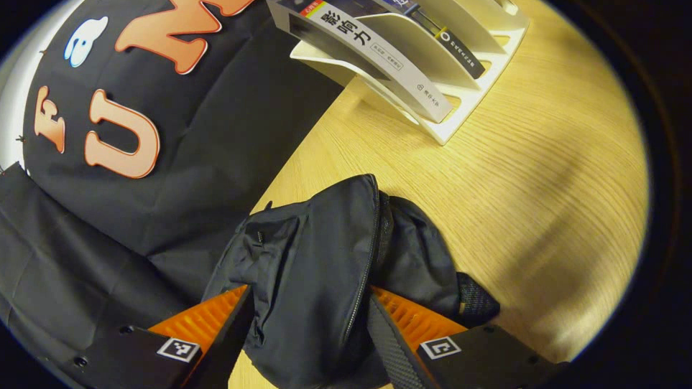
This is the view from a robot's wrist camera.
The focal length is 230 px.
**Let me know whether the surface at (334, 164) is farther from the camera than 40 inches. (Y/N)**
N

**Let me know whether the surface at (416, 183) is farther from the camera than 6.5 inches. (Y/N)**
Y

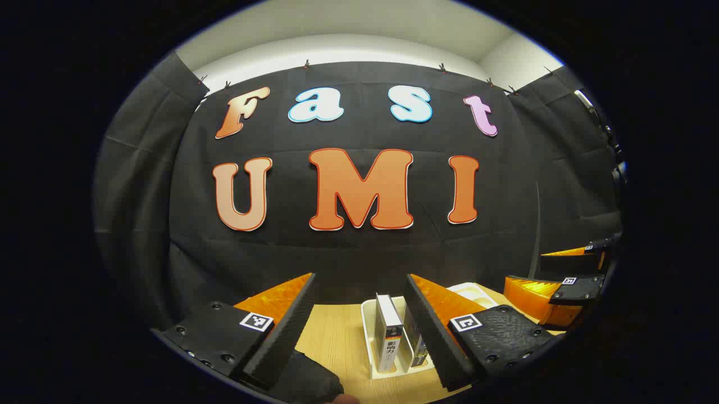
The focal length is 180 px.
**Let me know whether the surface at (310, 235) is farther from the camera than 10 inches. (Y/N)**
Y

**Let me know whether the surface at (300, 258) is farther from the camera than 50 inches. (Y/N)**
N

